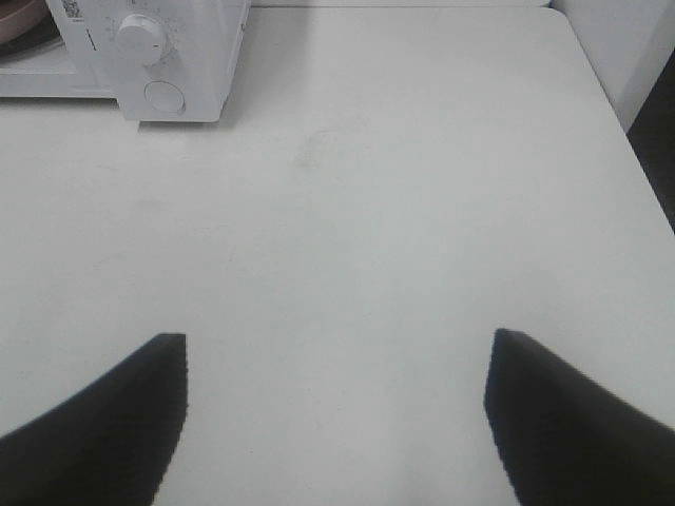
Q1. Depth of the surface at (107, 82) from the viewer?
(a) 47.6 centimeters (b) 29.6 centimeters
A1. (a) 47.6 centimeters

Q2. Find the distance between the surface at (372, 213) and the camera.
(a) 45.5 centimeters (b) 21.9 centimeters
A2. (a) 45.5 centimeters

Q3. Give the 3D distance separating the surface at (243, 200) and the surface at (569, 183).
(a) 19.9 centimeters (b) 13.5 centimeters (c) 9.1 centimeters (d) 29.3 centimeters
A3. (d) 29.3 centimeters

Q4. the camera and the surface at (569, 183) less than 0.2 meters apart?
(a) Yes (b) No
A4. (b) No

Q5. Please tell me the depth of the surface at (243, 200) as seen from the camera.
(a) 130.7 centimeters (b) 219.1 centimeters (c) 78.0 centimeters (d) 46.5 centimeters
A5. (d) 46.5 centimeters

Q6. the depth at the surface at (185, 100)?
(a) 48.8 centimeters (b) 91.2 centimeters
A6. (a) 48.8 centimeters

